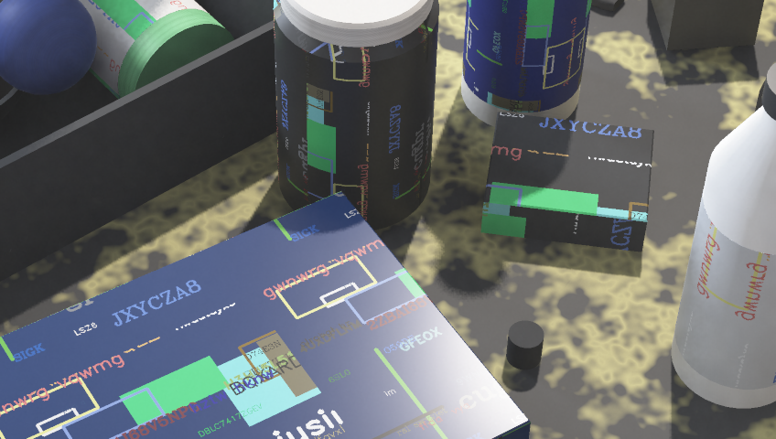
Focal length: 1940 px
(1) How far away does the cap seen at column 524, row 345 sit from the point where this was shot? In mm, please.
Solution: It's 933mm away.
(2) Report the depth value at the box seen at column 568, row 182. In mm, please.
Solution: Looks like 998mm.
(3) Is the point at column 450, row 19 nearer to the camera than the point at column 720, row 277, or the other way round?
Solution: The point at column 720, row 277 sits closer.
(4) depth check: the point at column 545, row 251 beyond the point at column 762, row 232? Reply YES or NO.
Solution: YES
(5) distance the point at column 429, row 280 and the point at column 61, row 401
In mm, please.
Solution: Roughly 220mm.
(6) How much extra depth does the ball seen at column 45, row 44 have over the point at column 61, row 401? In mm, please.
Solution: The ball seen at column 45, row 44 is 138mm farther back.
